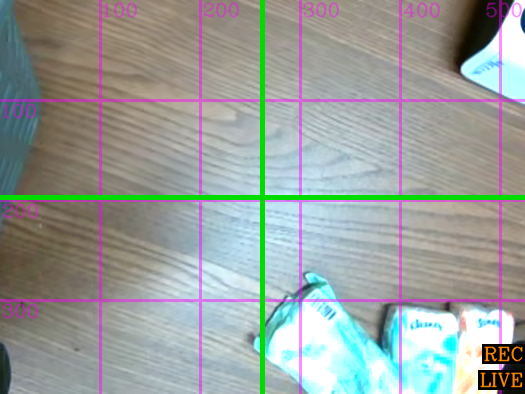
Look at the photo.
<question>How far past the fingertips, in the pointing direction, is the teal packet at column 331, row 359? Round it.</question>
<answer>About 0.23 m.</answer>
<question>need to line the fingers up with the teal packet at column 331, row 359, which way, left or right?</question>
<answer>Right.</answer>
